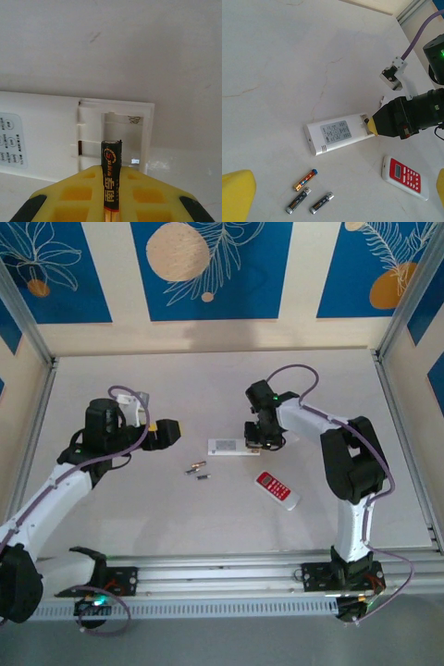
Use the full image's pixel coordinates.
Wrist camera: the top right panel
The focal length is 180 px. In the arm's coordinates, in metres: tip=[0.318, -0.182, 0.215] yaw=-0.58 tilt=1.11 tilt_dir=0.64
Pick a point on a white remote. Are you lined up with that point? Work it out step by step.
White remote: pixel (335, 134)
Where the gripper would land if it went straight down: (260, 204)
Error right in the image ~ 0.098 m
Error up in the image ~ 0.115 m
Image right, in the arm's axes = (cos(yaw), sin(yaw)) = (cos(-0.58), sin(-0.58)) = (0.836, -0.548)
Image up, in the arm's axes = (-sin(yaw), cos(yaw)) = (0.548, 0.836)
Move = error right * image right + error up * image up = 0.098 * (0.836, -0.548) + 0.115 * (0.548, 0.836) = (0.145, 0.042) m
New position = tip + move = (0.318, -0.182) + (0.145, 0.042) = (0.463, -0.140) m
Distance to move = sqrt(0.145**2 + 0.042**2) = 0.151 m
Lined up (within 0.02 m)? 0.151 >= 0.02, so no
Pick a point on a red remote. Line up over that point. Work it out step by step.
Red remote: pixel (406, 175)
Where the gripper would land if it went straight down: (260, 204)
Error right in the image ~ 0.276 m
Error up in the image ~ 0.062 m
Image right, in the arm's axes = (cos(yaw), sin(yaw)) = (cos(-0.58), sin(-0.58)) = (0.836, -0.548)
Image up, in the arm's axes = (-sin(yaw), cos(yaw)) = (0.548, 0.836)
Move = error right * image right + error up * image up = 0.276 * (0.836, -0.548) + 0.062 * (0.548, 0.836) = (0.265, -0.099) m
New position = tip + move = (0.318, -0.182) + (0.265, -0.099) = (0.583, -0.281) m
Distance to move = sqrt(0.265**2 + (-0.099)**2) = 0.283 m
Lined up already (within 0.02 m)? 0.283 >= 0.02, so no
